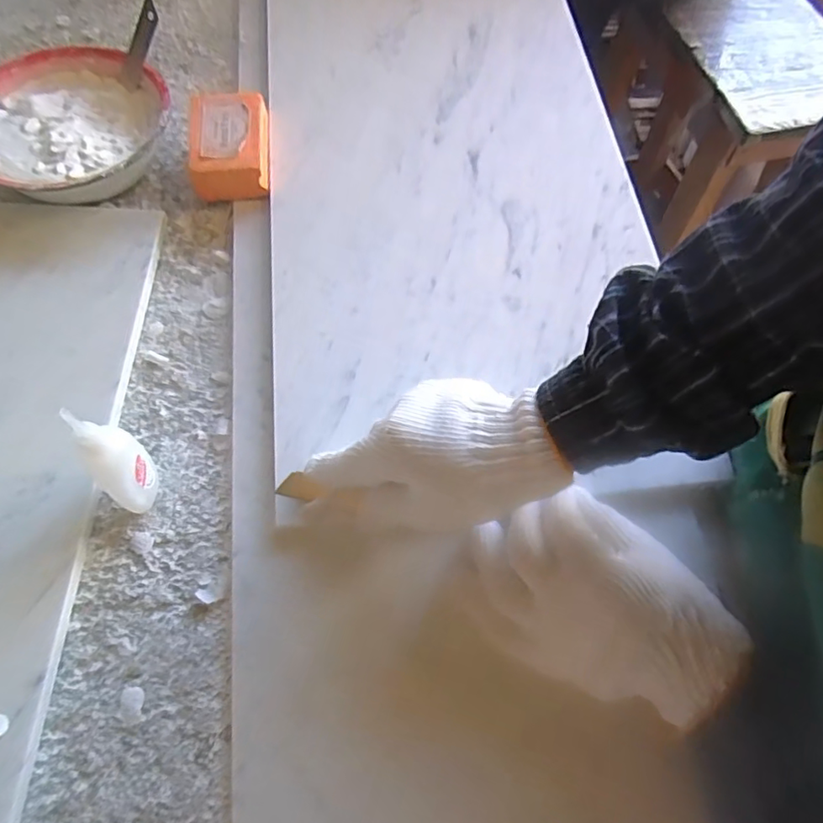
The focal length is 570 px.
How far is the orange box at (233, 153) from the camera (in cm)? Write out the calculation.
Endpoints: (228, 93), (228, 202)
Physical size ≈ 9.0 cm
Apparent size = 202 - 93 = 109 px
Distance = focal length × physical size / apparent size = 570 × 9.0 / 109 = 47.1 cm
